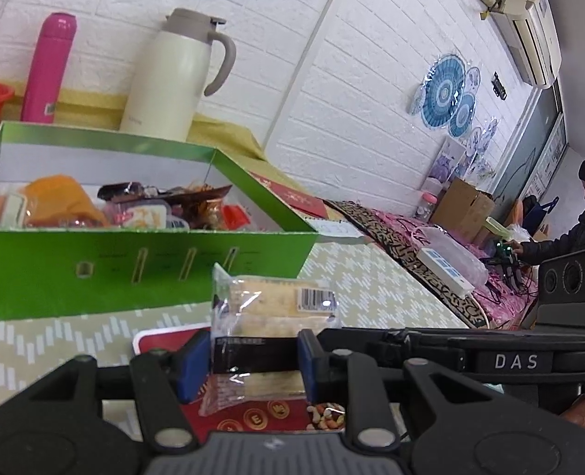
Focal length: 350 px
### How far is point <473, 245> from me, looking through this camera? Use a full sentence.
Relative to the camera, point <473, 245> sits at a depth of 157.9 centimeters.

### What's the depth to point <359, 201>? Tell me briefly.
The photo places point <359, 201> at a depth of 122.1 centimeters.

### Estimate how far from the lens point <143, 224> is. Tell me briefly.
The distance between the lens and point <143, 224> is 23.0 centimeters.

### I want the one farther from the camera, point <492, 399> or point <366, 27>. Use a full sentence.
Comparing how far point <492, 399> and point <366, 27> are from the camera, the farther is point <366, 27>.

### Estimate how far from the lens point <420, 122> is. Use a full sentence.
From where the picture was taken, point <420, 122> is about 117.9 centimeters away.

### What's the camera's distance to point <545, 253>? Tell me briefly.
The camera is separated from point <545, 253> by 128.9 centimeters.

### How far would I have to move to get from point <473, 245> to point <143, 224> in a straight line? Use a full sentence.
Point <143, 224> lies at a distance from point <473, 245> of about 169.4 centimeters.

